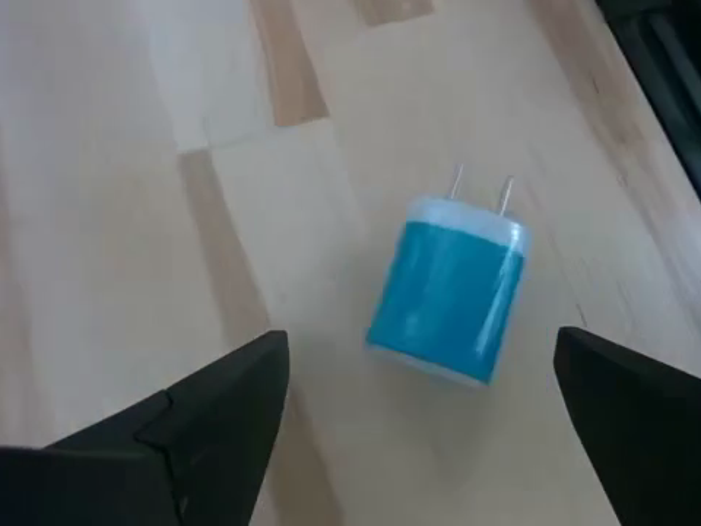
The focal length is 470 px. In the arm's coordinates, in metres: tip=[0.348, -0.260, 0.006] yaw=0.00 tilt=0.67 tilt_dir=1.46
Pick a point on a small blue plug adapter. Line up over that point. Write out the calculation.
Small blue plug adapter: at (447, 297)
Spot straight below the gripper: (429, 350)
Error right in the image ≈ 0.002 m
Error up in the image ≈ 0.009 m
Image right, in the arm's axes = (cos(yaw), sin(yaw)) = (cos(0.00), sin(0.00)) = (1.000, 0.000)
Image up, in the arm's axes = (-sin(yaw), cos(yaw)) = (0.000, 1.000)
Move = error right × image right + error up × image up = 0.002 × (1.000, 0.000) + 0.009 × (0.000, 1.000) = (0.002, 0.009) m
Goal = tip + move = (0.348, -0.260) + (0.002, 0.009) = (0.350, -0.251) m
Length of the move = √(0.002² + 0.009²) = 0.009 m
Already lined up (within 0.02 m)? 0.009 < 0.02, so yes
